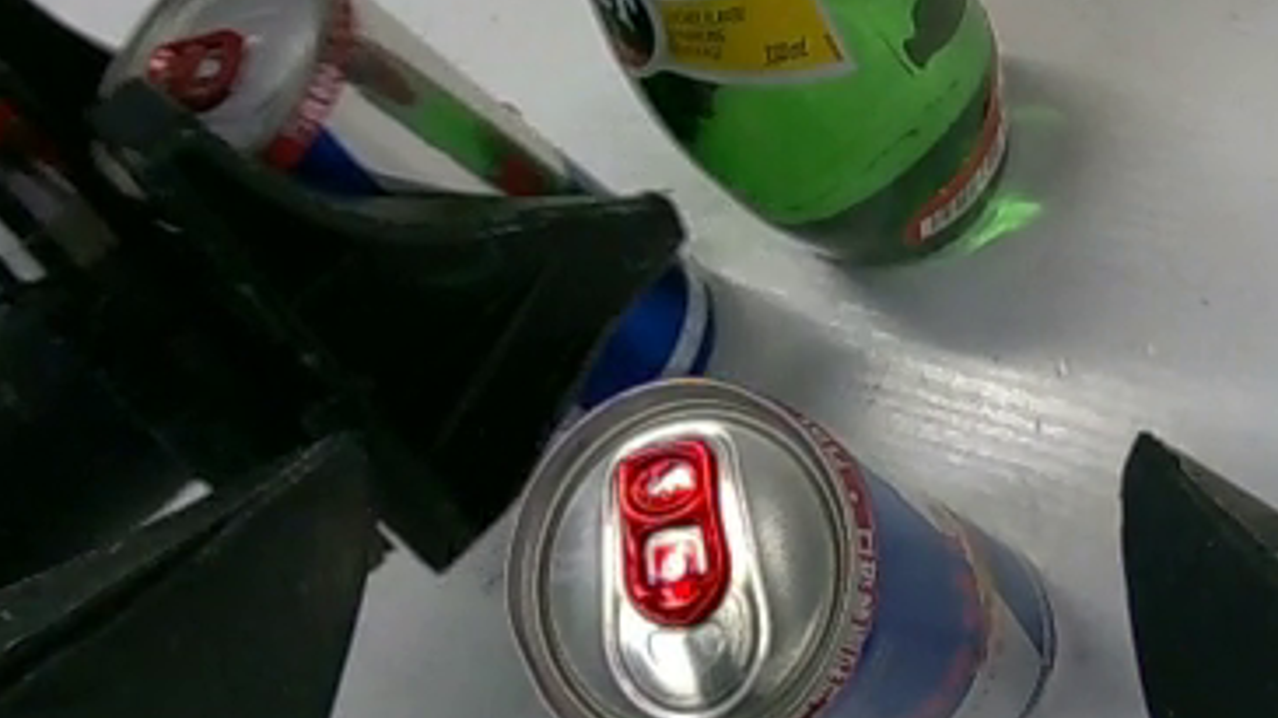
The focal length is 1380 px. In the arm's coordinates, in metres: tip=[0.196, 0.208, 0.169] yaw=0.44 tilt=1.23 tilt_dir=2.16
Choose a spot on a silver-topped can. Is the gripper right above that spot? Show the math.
Silver-topped can: pixel (733, 597)
Going straight down, the gripper lands at: (810, 508)
Offset right in the image ≈ -0.009 m
Offset up in the image ≈ -0.010 m
Image right, in the arm's axes = (cos(yaw), sin(yaw)) = (cos(0.44), sin(0.44)) = (0.905, 0.426)
Image up, in the arm's axes = (-sin(yaw), cos(yaw)) = (-0.426, 0.905)
Move = offset right × image right + offset up × image up = -0.009 × (0.905, 0.426) + (-0.010) × (-0.426, 0.905) = (-0.004, -0.013) m
Goal = tip + move = (0.196, 0.208) + (-0.004, -0.013) = (0.192, 0.195) m
Distance to move = √((-0.004)² + (-0.013)²) = 0.014 m
Lined up (within 0.02 m)? 0.014 < 0.02, so yes
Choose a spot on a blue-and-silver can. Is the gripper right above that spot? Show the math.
Blue-and-silver can: pixel (264, 43)
Going straight down, the gripper lands at: (810, 508)
Offset right in the image ≈ -0.093 m
Offset up in the image ≈ 0.081 m
Image right, in the arm's axes = (cos(yaw), sin(yaw)) = (cos(0.44), sin(0.44)) = (0.905, 0.426)
Image up, in the arm's axes = (-sin(yaw), cos(yaw)) = (-0.426, 0.905)
Move = offset right × image right + offset up × image up = -0.093 × (0.905, 0.426) + 0.081 × (-0.426, 0.905) = (-0.119, 0.034) m
Goal = tip + move = (0.196, 0.208) + (-0.119, 0.034) = (0.077, 0.242) m
Distance to move = √((-0.119)² + 0.034²) = 0.124 m
Lined up (within 0.02 m)? 0.124 ≥ 0.02, so no
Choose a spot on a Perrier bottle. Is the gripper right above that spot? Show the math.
Perrier bottle: pixel (796, 19)
Going straight down, the gripper lands at: (810, 508)
Offset right in the image ≈ -0.014 m
Offset up in the image ≈ 0.085 m
Image right, in the arm's axes = (cos(yaw), sin(yaw)) = (cos(0.44), sin(0.44)) = (0.905, 0.426)
Image up, in the arm's axes = (-sin(yaw), cos(yaw)) = (-0.426, 0.905)
Move = offset right × image right + offset up × image up = -0.014 × (0.905, 0.426) + 0.085 × (-0.426, 0.905) = (-0.049, 0.071) m
Goal = tip + move = (0.196, 0.208) + (-0.049, 0.071) = (0.147, 0.279) m
Distance to move = √((-0.049)² + 0.071²) = 0.086 m
Lined up (within 0.02 m)? 0.086 ≥ 0.02, so no
